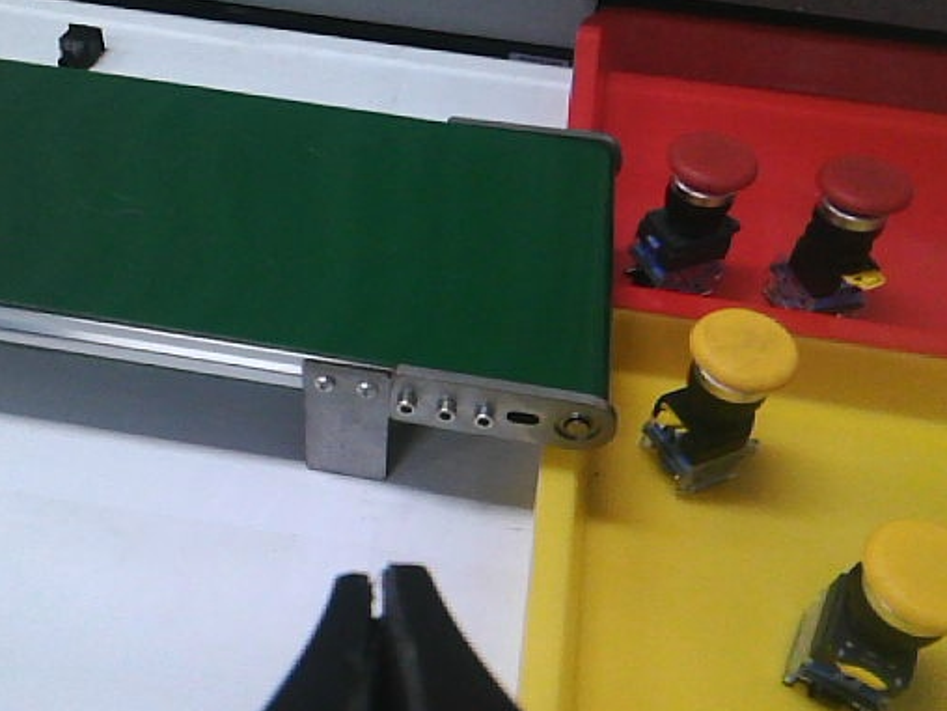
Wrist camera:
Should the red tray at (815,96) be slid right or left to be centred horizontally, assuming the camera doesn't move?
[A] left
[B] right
A
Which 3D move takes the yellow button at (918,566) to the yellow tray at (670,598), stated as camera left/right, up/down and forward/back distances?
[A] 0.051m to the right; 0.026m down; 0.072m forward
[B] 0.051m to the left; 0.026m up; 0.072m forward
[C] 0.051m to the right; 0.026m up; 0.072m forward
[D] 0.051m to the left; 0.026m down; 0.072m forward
D
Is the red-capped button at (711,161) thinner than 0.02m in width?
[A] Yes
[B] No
B
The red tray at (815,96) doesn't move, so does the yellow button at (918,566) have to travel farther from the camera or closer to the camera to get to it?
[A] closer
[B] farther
B
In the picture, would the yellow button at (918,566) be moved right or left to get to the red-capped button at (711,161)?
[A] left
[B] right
A
